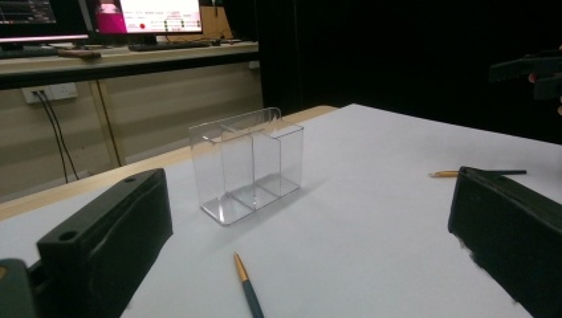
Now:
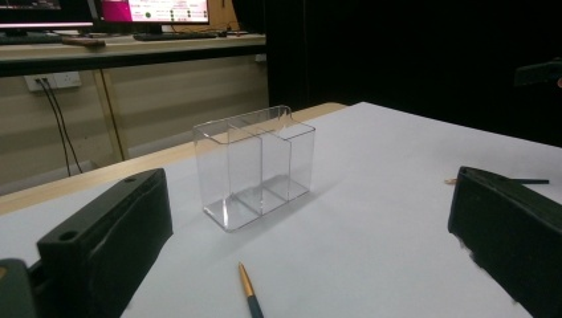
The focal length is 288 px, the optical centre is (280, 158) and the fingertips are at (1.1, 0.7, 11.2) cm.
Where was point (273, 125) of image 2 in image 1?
[264, 125]
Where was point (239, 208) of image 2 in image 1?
[234, 205]
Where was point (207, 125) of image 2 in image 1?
[202, 126]
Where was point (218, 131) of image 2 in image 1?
[212, 135]
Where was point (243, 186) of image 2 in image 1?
[237, 184]
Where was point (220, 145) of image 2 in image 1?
[214, 145]
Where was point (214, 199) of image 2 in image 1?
[210, 197]
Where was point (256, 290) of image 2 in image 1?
[250, 276]
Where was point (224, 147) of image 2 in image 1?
[218, 148]
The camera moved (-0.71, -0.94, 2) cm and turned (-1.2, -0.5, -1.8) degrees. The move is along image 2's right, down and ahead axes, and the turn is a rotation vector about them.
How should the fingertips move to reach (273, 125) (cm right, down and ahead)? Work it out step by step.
Same point in image 1: (264, 125)
Lens distortion: small
Without the rotation = (264, 125) rotated by (1.2, 0.5, 1.8) degrees = (268, 118)
Shift in y = 118 - 125 = -7 px, too small to triangulate
Estimated depth ≈ 35.7 cm
Right of the camera = (x - centre x) · depth / focal length = (273 - 280) · 35.7 / 288 = -0.9 cm
Down from the camera = (y - centre y) · depth / focal length = (125 - 158) · 35.7 / 288 = -4.1 cm
From the fingertips = (right, down, depth) - fingertips = (-0.9, -4.1, 35.7) - (1.1, 0.7, 11.2) = (-2.0, -4.8, 24.5) cm
Is that point where the fingertips would close? no
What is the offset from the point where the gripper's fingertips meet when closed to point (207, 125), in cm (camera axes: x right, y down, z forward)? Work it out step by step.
Same point in image 1: (202, 126)
Lens distortion: small
Without the rotation = (202, 126) rotated by (1.2, 0.5, 1.8) degrees = (206, 118)
Shift in y = 118 - 125 = -7 px, too small to triangulate
Estimated depth ≈ 29.5 cm
Right of the camera = (x - centre x) · depth / focal length = (207 - 280) · 29.5 / 288 = -7.5 cm
Down from the camera = (y - centre y) · depth / focal length = (125 - 158) · 29.5 / 288 = -3.4 cm
From the fingertips = (right, down, depth) - fingertips = (-7.5, -3.4, 29.5) - (1.1, 0.7, 11.2) = (-8.6, -4.1, 18.3) cm
Is that point where the fingertips would close? no
